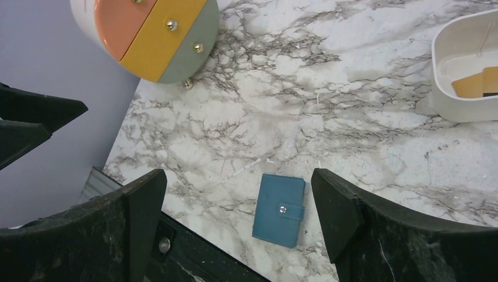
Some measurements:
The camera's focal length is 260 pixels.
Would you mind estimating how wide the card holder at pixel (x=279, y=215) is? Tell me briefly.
7.7 centimetres or so.
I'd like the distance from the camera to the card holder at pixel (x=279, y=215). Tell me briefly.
The depth is 39.0 centimetres.
